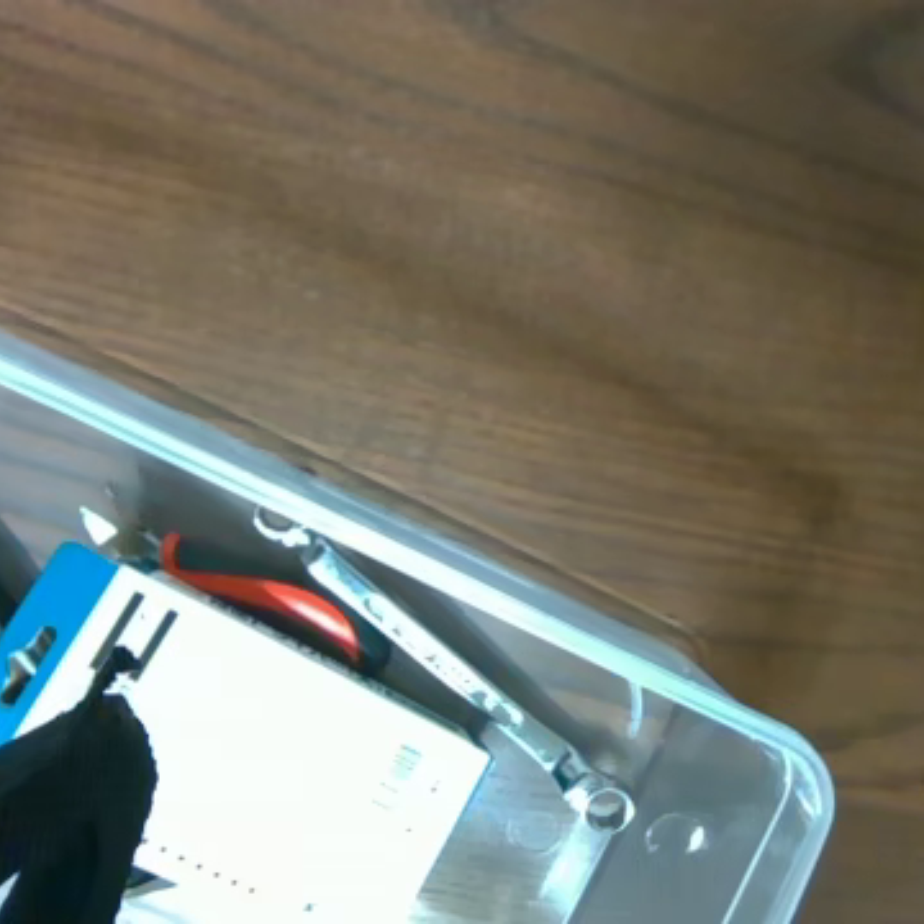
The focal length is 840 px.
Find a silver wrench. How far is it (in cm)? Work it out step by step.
Position in the image: (604, 804)
Edge pixels: (254, 512), (627, 823)
Size in pixels = √((627 - 254)² + (823 - 512)²) = 486 px
Actual size ≈ 17.3 cm
Distance from the camera = focal length · actual size / size in pixels = 840 · 17.3 / 486 = 29.9 cm
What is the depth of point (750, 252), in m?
0.29
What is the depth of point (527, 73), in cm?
28.4
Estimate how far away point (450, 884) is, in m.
0.30
